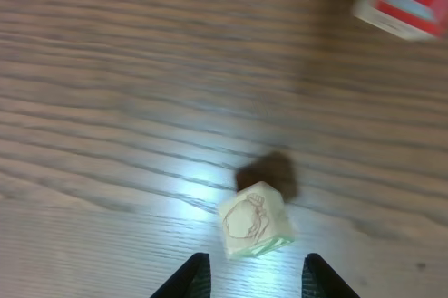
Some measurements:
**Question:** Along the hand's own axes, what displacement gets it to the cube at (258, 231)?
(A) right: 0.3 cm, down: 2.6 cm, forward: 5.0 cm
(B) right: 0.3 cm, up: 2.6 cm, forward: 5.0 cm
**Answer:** (A) right: 0.3 cm, down: 2.6 cm, forward: 5.0 cm

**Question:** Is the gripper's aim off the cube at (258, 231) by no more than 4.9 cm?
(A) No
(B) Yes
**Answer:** (B) Yes

